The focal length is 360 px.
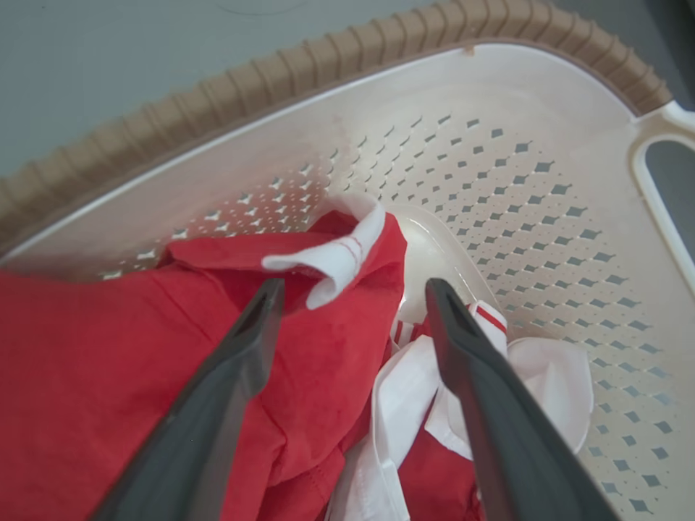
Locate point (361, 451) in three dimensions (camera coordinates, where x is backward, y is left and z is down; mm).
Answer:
(-158, -7, 89)

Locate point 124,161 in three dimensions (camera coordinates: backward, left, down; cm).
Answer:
(-8.7, 5.5, -2.5)

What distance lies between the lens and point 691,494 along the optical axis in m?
0.131

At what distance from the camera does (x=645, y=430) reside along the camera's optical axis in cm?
15.7

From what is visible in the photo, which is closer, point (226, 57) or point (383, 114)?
point (383, 114)

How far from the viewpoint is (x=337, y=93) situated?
110mm

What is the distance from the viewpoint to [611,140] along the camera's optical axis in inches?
5.10

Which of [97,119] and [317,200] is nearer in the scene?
[317,200]

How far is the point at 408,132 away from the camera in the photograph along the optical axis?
6.15 inches

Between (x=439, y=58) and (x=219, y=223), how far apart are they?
0.100 m

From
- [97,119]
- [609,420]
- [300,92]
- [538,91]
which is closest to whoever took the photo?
[300,92]

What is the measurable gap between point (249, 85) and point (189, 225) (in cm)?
5.8

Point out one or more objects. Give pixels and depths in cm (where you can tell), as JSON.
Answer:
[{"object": "basket", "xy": [326, 71], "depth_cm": 10.2}, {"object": "red clothing", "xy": [326, 348]}]

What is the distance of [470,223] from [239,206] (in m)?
0.140

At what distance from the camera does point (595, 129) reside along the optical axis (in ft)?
0.429

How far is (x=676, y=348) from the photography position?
14.5 cm

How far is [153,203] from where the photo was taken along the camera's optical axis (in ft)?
0.346

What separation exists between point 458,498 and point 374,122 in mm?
184
